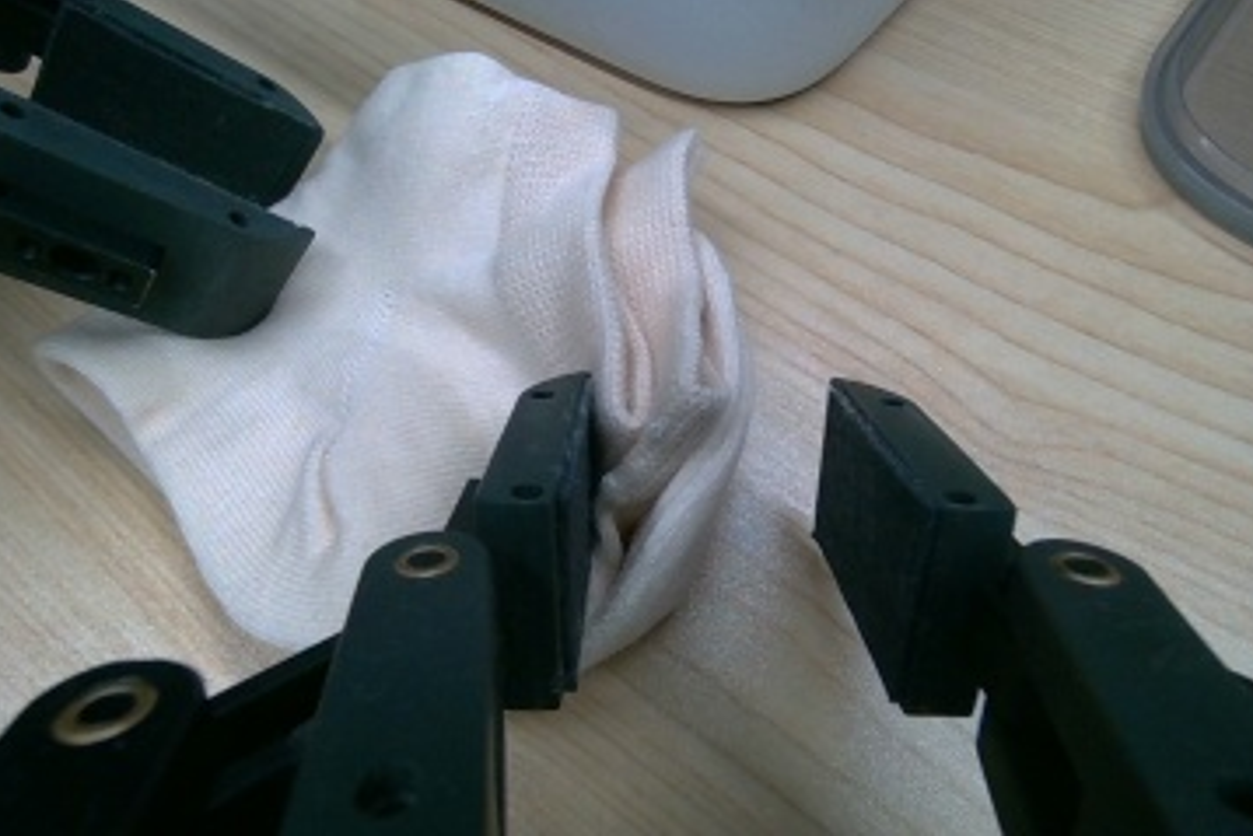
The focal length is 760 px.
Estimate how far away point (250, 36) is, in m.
0.174
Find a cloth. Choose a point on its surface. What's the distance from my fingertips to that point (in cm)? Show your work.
Where the fingertips would meet: pixel (706, 460), depth ≈ 11.2 cm
Cloth: pixel (509, 267), depth ≈ 9.9 cm
Forward = object depth - fingertip depth = 9.9 - 11.2 = -1.3 cm
Right of the fingertips ≈ -2.7 cm
Down from the fingertips ≈ -2.6 cm
Total distance = √(forward² + right² + down²) = √((-1.3)² + (-2.7)² + (-2.6)²) = 4.0 cm
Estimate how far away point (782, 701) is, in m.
0.103
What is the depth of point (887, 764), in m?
0.099
